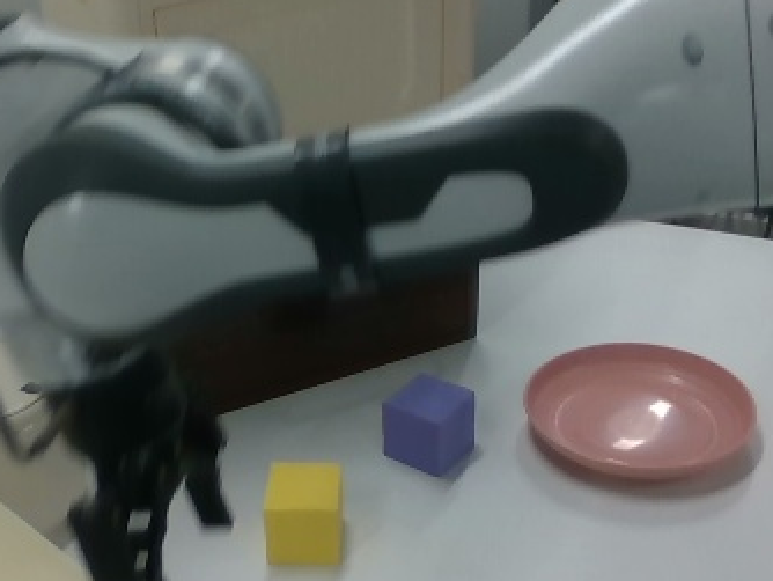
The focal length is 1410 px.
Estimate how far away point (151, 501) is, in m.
0.78
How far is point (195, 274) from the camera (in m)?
0.57
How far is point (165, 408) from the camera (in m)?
0.76
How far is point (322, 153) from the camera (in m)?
0.55
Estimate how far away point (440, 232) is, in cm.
55.8
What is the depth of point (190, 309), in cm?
58.8
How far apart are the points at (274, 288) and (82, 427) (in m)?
0.20
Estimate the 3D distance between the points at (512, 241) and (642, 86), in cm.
7.6
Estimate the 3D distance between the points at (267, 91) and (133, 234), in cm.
14.2
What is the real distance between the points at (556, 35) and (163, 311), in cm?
19.3
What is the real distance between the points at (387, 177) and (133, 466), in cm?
27.8
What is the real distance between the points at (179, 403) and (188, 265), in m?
0.20
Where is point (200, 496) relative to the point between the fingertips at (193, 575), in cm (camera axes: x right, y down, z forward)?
0.4, -4.4, 2.2
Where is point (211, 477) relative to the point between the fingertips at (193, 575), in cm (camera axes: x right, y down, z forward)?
1.1, -5.6, 1.5
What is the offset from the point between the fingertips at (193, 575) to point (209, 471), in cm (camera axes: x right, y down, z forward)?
1.0, -6.2, 0.4
